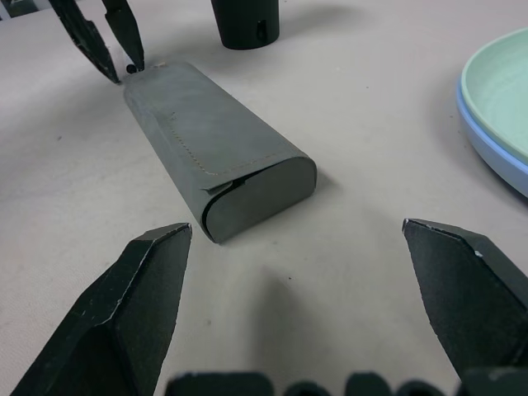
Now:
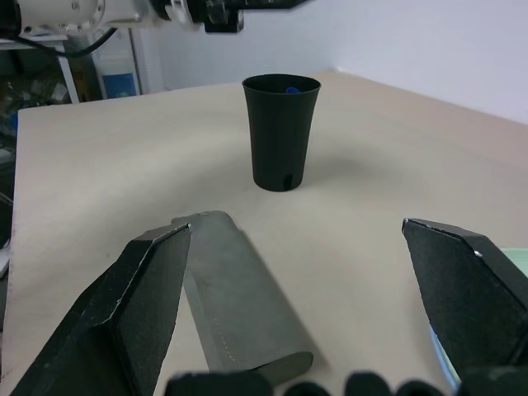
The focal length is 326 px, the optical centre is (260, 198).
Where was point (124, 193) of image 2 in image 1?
[72, 82]
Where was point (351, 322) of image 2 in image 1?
[357, 144]
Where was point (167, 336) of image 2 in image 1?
on the gripper
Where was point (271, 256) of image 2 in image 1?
[251, 103]
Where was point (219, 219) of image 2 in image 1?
[179, 66]
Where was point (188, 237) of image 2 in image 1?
on the gripper
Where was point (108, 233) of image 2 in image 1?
[58, 119]
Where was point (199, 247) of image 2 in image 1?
[158, 93]
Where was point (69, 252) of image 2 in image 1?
[14, 144]
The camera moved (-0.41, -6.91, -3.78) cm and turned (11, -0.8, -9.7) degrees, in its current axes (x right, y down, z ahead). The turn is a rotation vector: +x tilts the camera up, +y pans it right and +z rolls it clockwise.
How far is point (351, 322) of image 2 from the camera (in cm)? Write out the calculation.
Same point in image 1: (357, 144)
Lens distortion: small
Without the rotation = (357, 144) rotated by (-11, 0.8, 9.7) degrees = (364, 224)
Shift in y = 224 - 322 = -98 px
Pixels from centre = 224 - 198 = 26 px
Depth = (focal length * move down - pixels from centre * move ahead) / shift = (326 * (-6.91) - 26 * (-3.78)) / (-98) = (-2252.66 - (-98.28)) / (-98) = -2154.38 / (-98) = 22.0 cm
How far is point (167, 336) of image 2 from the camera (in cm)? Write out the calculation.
Same point in image 1: it moves with the camera, so can't triangulate
Estimated depth: about 8.0 cm
